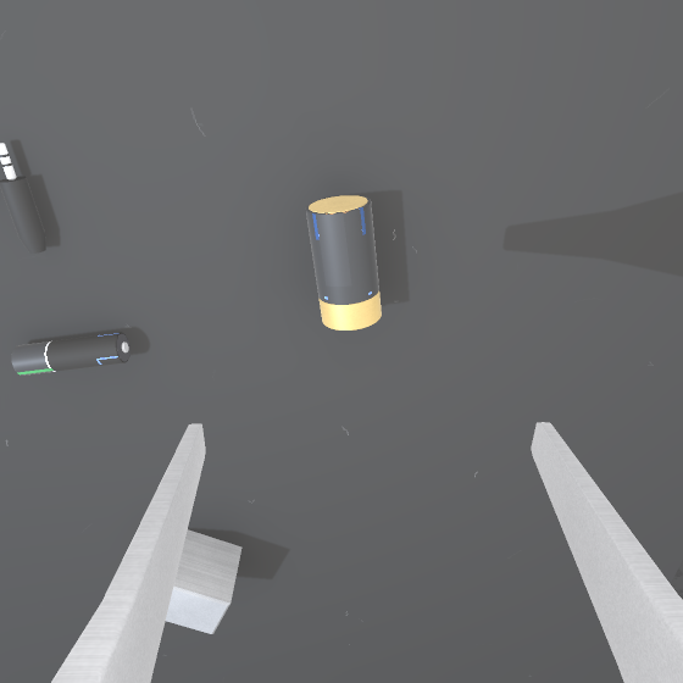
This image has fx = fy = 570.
distance camera to the point at 388,551	0.34 m.
additional distance the block near 204,582 beyond the battery near 344,261	0.08 m.
depth to the point at 328,295	0.23 m.
the point at 417,518 depth (from camera)	0.32 m.
sensor-to-point at 277,582 distance	0.35 m.
the point at 497,43 vs the point at 87,286 nearer	The point at 497,43.
the point at 609,99 distance from lens	0.22 m.
3D dist the block near 204,582 to the point at 328,295	0.18 m.
